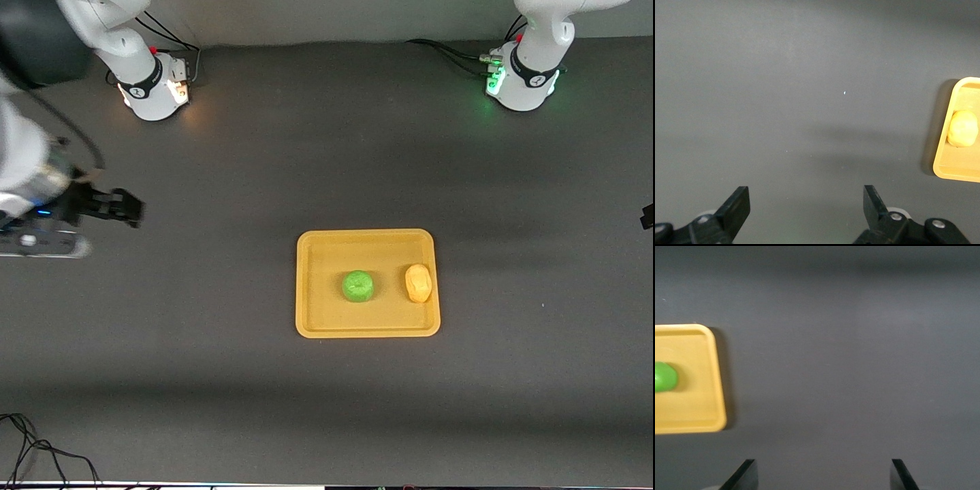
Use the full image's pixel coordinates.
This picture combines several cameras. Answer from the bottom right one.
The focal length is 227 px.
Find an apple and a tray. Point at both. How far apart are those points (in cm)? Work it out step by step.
Apple: at (660, 377), depth ≈ 49.6 cm
Tray: at (707, 415), depth ≈ 58.2 cm
Difference in the image plane ≈ 11.1 cm
Depth difference = 58.2 - 49.6 = 8.6 cm
Straight-line distance = sqrt(difference in the image plane^2 + depth difference^2) = sqrt(11.1^2 + 8.6^2) = 14.0 cm
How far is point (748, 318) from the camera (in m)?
0.533
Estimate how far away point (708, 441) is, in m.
0.599
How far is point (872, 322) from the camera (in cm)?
54.7
